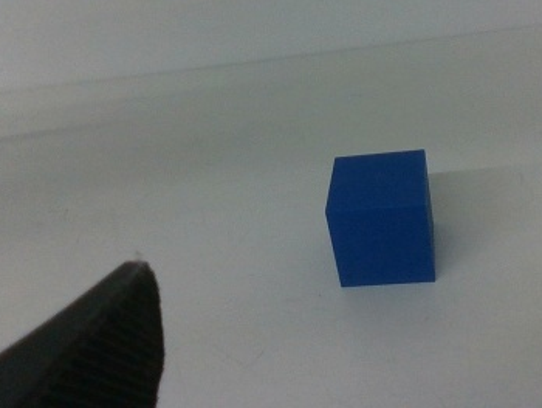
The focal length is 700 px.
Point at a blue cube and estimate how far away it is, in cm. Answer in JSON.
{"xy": [378, 207], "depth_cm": 33.0}
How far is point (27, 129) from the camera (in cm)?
58.6
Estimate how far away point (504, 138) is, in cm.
47.4
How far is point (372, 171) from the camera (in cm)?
35.8
